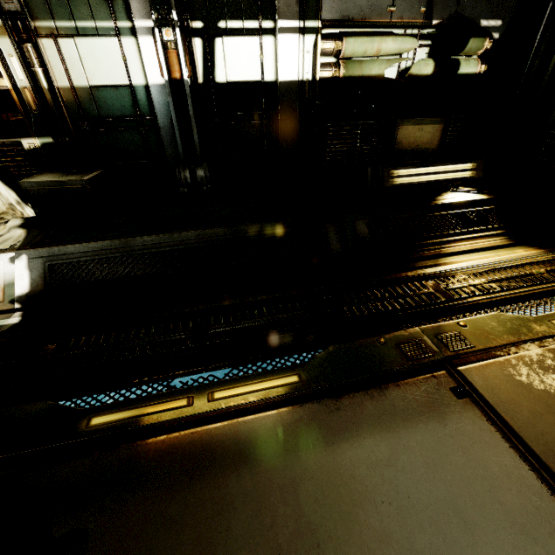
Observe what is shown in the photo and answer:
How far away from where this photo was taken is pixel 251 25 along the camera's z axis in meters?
3.71

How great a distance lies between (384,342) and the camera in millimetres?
2246

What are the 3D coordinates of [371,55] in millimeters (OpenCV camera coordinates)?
(1429, -3358, 4227)

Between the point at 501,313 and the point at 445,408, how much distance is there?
1237 millimetres

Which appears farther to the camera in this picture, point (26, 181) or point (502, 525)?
point (26, 181)

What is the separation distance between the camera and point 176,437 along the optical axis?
5.63 feet

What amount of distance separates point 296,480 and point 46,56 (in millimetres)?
5199

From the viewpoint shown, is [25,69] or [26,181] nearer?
[26,181]

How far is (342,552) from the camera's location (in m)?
1.27

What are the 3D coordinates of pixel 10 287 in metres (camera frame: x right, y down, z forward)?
(-2.67, 0.10, 2.79)

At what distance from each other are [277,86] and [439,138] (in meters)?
2.48

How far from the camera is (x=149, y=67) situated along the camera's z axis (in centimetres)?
369

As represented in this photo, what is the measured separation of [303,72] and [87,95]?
2995mm

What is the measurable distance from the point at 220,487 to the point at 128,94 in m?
4.63

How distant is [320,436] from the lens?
170 centimetres

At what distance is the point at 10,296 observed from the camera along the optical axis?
9.10 feet

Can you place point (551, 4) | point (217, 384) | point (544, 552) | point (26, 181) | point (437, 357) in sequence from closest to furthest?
point (544, 552)
point (217, 384)
point (437, 357)
point (26, 181)
point (551, 4)

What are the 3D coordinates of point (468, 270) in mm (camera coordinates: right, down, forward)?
(2109, -77, 3083)

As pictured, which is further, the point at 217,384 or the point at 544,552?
the point at 217,384

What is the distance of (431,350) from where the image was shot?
2.17 metres

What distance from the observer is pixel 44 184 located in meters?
3.27

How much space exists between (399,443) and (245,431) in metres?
0.93

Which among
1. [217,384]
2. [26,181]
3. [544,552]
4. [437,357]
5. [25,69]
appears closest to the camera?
[544,552]
